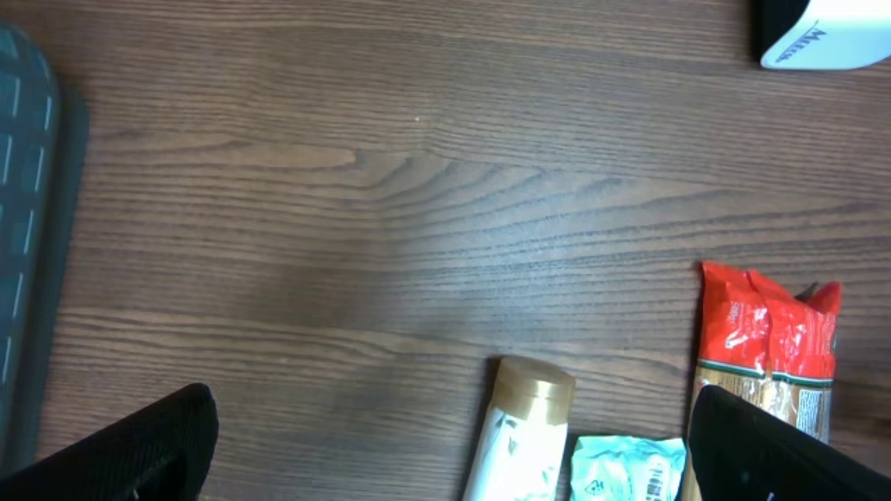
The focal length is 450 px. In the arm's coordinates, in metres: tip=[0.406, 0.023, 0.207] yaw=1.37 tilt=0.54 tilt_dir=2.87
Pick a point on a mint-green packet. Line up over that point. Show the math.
Mint-green packet: pixel (627, 466)
Going straight down, the gripper lands at: (431, 327)
Offset right in the image ≈ 0.123 m
Offset up in the image ≈ -0.085 m
Image right, in the arm's axes = (cos(yaw), sin(yaw)) = (cos(1.37), sin(1.37)) = (0.199, 0.980)
Image up, in the arm's axes = (-sin(yaw), cos(yaw)) = (-0.980, 0.199)
Move = offset right · image right + offset up · image up = 0.123 · (0.199, 0.980) + (-0.085) · (-0.980, 0.199) = (0.108, 0.104) m
New position = tip + move = (0.406, 0.023) + (0.108, 0.104) = (0.514, 0.127) m
Length of the move = √(0.108² + 0.104²) = 0.150 m
Already lined up (within 0.02 m)? 0.150 ≥ 0.02, so no
